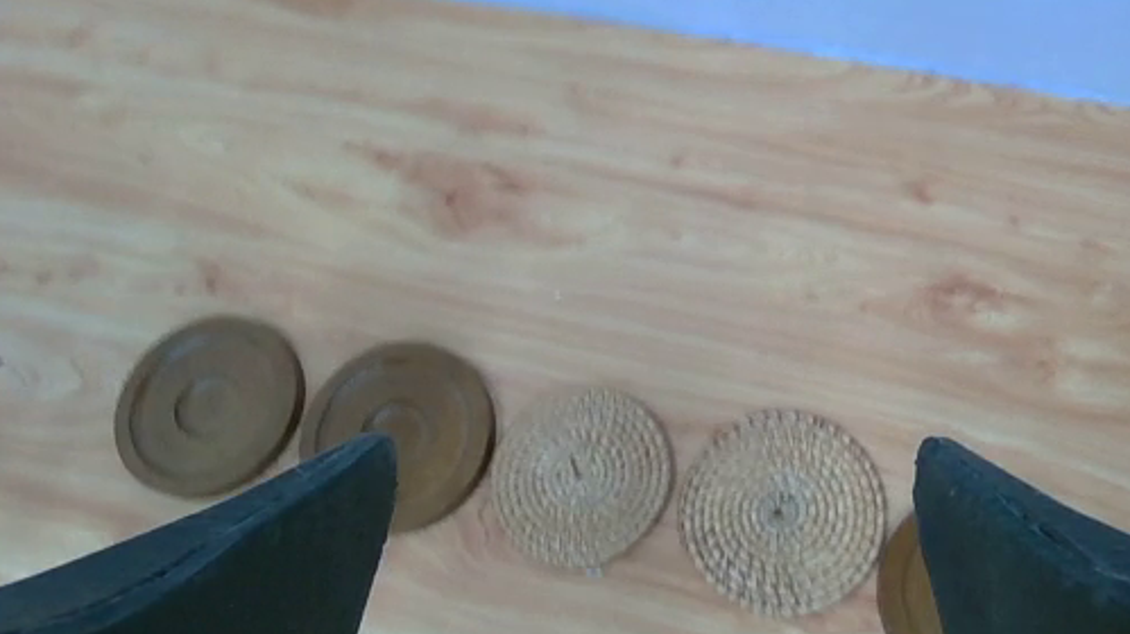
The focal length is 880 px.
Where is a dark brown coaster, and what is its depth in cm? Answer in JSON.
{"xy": [209, 406], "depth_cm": 50.9}
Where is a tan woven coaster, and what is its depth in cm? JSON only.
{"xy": [782, 499], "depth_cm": 46.2}
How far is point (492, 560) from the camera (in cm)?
46.9
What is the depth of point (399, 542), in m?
0.48
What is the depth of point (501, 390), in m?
0.50
